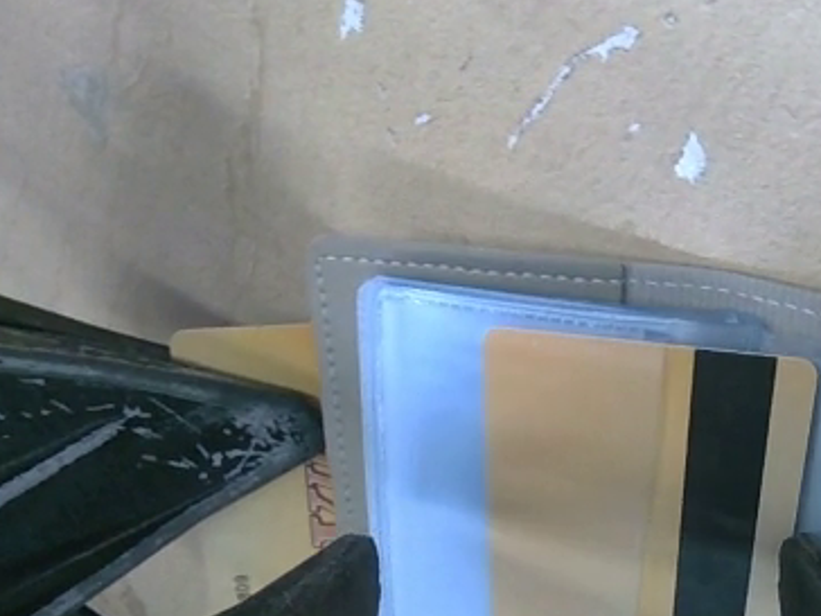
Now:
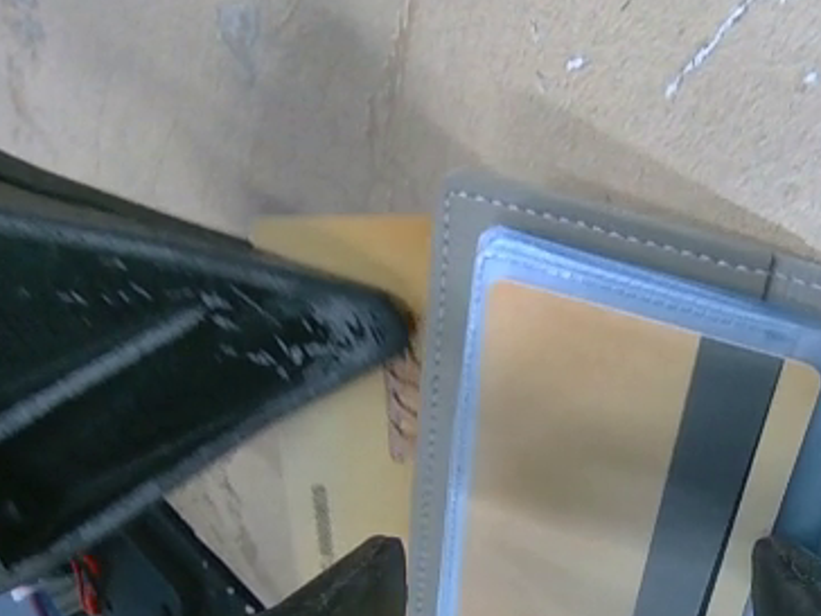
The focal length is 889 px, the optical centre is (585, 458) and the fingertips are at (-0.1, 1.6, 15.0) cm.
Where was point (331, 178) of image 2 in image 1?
[194, 233]
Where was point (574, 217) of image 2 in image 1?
[437, 262]
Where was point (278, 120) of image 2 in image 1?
[134, 179]
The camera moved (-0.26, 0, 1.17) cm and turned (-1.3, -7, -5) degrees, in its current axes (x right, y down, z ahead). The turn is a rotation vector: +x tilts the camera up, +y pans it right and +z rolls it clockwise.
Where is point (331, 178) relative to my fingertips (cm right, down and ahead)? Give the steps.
Same point in image 1: (194, 233)
Lens distortion: small
Without the rotation = (194, 233) rotated by (1.3, 7, 5) degrees = (336, 194)
Disparity in y = 194 - 178 = 16 px
Pixels from centre = 194 - 458 = -264 px
Depth = (focal length * move down - pixels from centre * move ahead) / disparity = (889 * 0 - (-264) * 1.17) / 16 = (0 - (-308.88)) / 16 = 308.88 / 16 = 19.3 cm
Right of the camera = (x - centre x) * depth / focal length = (331 - 585) * 19.3 / 889 = -5.5 cm
Down from the camera = (y - centre y) * depth / focal length = (178 - 458) * 19.3 / 889 = -6.1 cm
From the fingertips = (right, down, depth) - fingertips = (-5.5, -6.1, 19.3) - (-0.1, 1.6, 15.0) = (-5.4, -7.7, 4.3) cm
Between the fingers? no
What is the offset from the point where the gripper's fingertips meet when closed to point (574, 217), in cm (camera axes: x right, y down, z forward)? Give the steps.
Same point in image 1: (437, 262)
Lens distortion: small
Without the rotation = (437, 262) rotated by (1.3, 7, 5) degrees = (565, 236)
Disparity in y = 236 - 217 = 19 px
Pixels from centre = 236 - 458 = -222 px
Depth = (focal length * move down - pixels from centre * move ahead) / disparity = (889 * 0 - (-222) * 1.17) / 19 = (0 - (-259.74)) / 19 = 259.74 / 19 = 13.7 cm
Right of the camera = (x - centre x) * depth / focal length = (574 - 585) * 13.7 / 889 = -0.2 cm
Down from the camera = (y - centre y) * depth / focal length = (217 - 458) * 13.7 / 889 = -3.7 cm
From the fingertips = (right, down, depth) - fingertips = (-0.2, -3.7, 13.7) - (-0.1, 1.6, 15.0) = (-0.1, -5.3, -1.3) cm
Between the fingers? no
